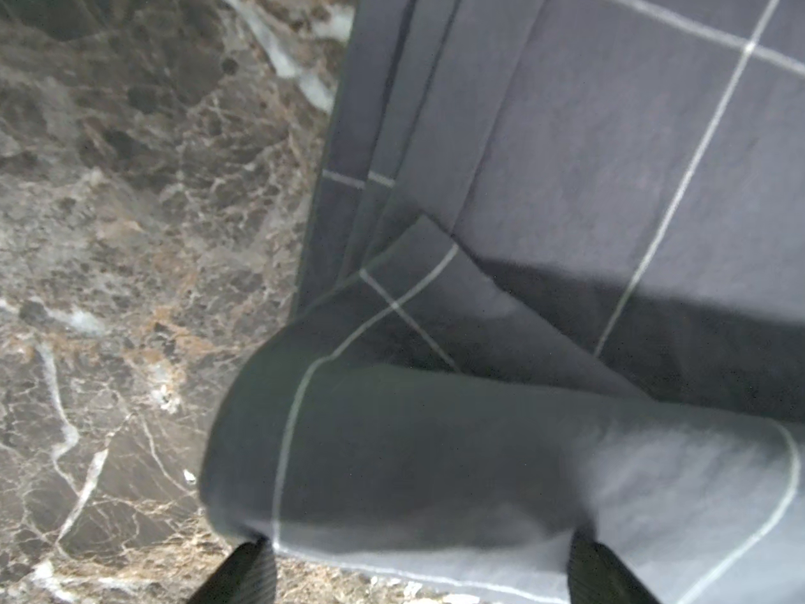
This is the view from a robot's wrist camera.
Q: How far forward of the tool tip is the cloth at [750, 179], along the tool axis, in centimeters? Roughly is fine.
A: I'd say 3 cm.
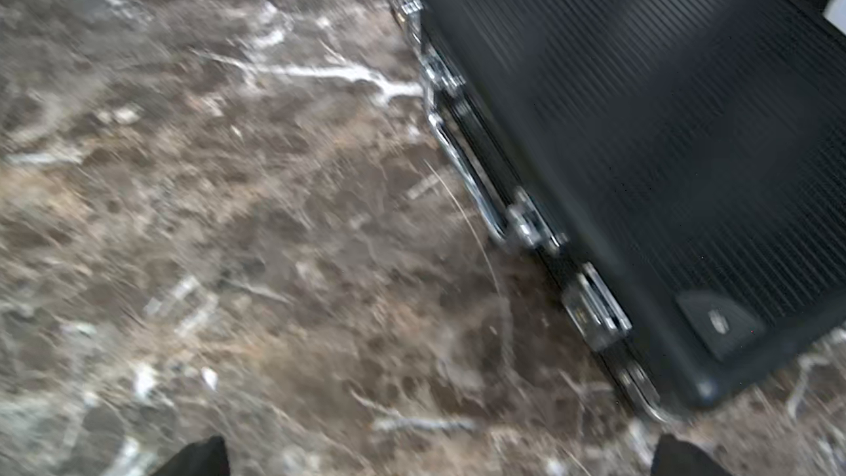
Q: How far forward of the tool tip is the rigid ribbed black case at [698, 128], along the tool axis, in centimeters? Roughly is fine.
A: I'd say 14 cm.
